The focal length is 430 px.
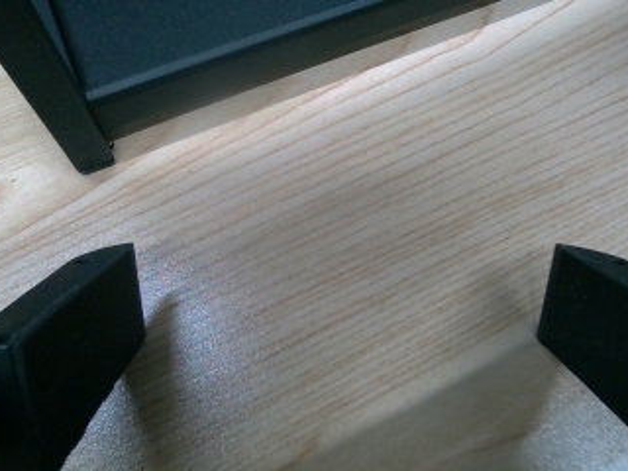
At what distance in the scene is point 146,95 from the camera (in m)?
0.130

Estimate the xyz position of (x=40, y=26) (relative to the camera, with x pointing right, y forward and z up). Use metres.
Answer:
(-0.059, 0.089, 0.045)

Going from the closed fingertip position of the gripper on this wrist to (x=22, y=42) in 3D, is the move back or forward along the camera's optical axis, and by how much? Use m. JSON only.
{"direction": "back", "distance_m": 0.024}

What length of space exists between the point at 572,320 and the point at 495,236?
0.180 feet

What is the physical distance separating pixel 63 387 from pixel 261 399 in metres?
0.061

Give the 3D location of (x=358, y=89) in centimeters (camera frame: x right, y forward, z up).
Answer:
(1.6, 15.8, 5.4)

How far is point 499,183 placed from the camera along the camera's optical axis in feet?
0.480

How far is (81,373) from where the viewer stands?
0.070m

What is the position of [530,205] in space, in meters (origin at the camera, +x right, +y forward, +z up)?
(0.072, 0.143, 0.010)

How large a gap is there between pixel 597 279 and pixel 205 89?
0.122 meters

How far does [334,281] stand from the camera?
13.0 centimetres

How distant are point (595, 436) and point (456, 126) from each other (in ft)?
0.340

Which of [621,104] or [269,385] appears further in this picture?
[621,104]

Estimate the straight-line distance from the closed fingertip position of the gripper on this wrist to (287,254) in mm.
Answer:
22

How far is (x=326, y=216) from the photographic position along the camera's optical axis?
13.8 cm

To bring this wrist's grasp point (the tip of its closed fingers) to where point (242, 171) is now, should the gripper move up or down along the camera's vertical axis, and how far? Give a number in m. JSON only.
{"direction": "up", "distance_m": 0.029}

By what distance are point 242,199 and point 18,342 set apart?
88 mm

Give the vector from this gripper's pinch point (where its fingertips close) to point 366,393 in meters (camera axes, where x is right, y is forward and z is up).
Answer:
(0.009, 0.004, -0.036)

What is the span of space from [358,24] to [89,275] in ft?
0.403

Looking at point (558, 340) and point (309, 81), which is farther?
point (309, 81)

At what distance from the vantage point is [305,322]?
0.124 metres

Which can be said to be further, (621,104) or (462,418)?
(621,104)

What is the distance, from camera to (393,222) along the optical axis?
0.138 m

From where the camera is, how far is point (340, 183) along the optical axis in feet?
0.468

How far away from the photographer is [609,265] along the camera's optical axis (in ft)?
0.264
